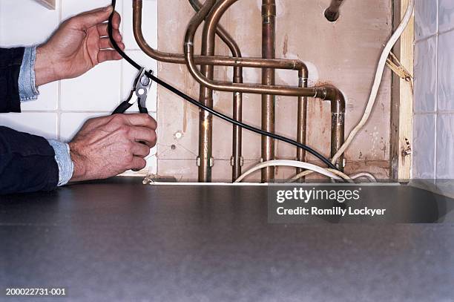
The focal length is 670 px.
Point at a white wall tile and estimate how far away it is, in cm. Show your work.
Pixel: (426, 75)
Endpoints: (424, 111), (426, 39)
Size in pixels = sqrt((426 - 424)^2 + (111 - 39)^2) = 72 px
Real size ≈ 10.8 cm
Depth = focal length * real size / size in pixels = 670 * 10.8 / 72 = 100.5 cm
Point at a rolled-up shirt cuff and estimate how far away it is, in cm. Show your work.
Pixel: (28, 76)
Endpoints: (27, 100), (30, 47)
Size in pixels = sqrt((30 - 27)^2 + (100 - 47)^2) = 53 px
Real size ≈ 8.2 cm
Depth = focal length * real size / size in pixels = 670 * 8.2 / 53 = 103.7 cm
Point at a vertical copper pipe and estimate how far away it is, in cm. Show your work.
Pixel: (301, 119)
Endpoints: (300, 179), (303, 70)
Size in pixels = sqrt((303 - 300)^2 + (179 - 70)^2) = 109 px
Real size ≈ 17.6 cm
Depth = focal length * real size / size in pixels = 670 * 17.6 / 109 = 108.2 cm
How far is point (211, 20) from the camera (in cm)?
103.4
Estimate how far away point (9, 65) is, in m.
1.003
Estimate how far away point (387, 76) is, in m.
1.101
